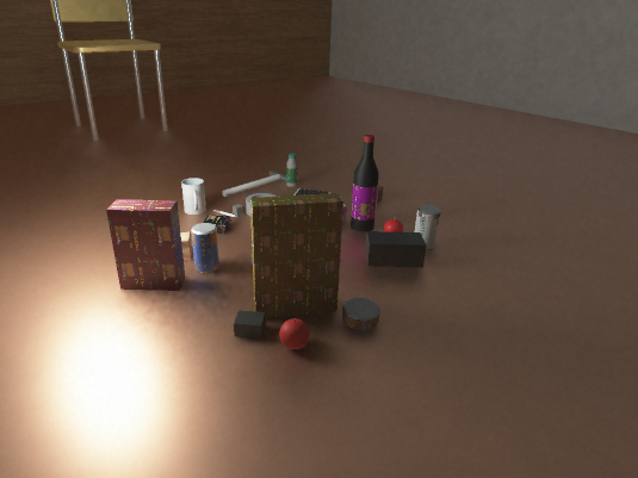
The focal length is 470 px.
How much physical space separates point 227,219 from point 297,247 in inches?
21.45

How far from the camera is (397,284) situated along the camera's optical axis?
4.058ft

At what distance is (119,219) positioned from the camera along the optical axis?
3.542 feet

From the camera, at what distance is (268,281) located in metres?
1.040

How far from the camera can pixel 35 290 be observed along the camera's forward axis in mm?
1147

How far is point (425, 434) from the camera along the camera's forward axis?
2.659 feet

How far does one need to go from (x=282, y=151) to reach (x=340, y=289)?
1246 millimetres

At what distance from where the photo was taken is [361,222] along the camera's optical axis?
1500mm

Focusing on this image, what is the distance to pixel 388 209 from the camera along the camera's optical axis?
1687 mm

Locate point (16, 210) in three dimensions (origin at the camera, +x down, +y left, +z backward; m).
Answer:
(-0.099, 1.050, -1.578)

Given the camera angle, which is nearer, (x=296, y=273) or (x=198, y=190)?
(x=296, y=273)

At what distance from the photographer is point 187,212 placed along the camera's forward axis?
159.3cm

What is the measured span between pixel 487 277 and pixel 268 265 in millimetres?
620

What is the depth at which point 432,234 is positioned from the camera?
4.550 feet

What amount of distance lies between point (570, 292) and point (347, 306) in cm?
59.5

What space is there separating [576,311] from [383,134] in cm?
170.7

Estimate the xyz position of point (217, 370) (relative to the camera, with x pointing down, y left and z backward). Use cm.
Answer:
(25.9, 20.1, -92.5)

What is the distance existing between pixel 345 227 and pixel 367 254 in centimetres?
24.3

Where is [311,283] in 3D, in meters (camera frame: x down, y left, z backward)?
(0.100, 0.017, -1.067)
